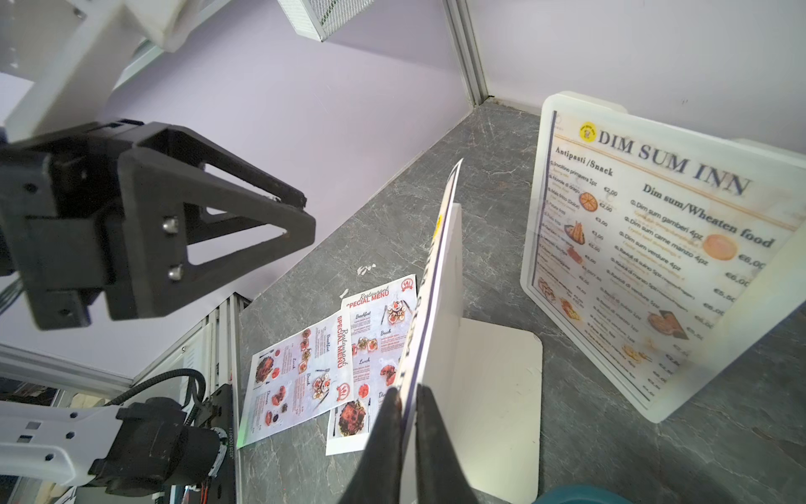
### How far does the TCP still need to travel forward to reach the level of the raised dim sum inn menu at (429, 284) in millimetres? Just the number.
40

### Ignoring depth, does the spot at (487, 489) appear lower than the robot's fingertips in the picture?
yes

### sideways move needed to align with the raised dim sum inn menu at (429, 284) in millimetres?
10 right

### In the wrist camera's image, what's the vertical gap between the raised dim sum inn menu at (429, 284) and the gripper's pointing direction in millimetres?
19 up

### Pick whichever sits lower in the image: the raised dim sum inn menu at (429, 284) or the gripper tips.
the gripper tips

